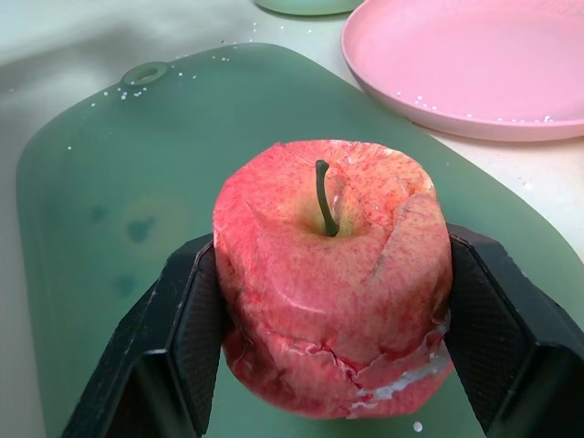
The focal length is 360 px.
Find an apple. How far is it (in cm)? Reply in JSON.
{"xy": [331, 241], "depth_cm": 7.5}
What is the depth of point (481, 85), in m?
0.221
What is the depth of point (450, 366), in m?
0.082
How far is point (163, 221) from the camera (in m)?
0.188
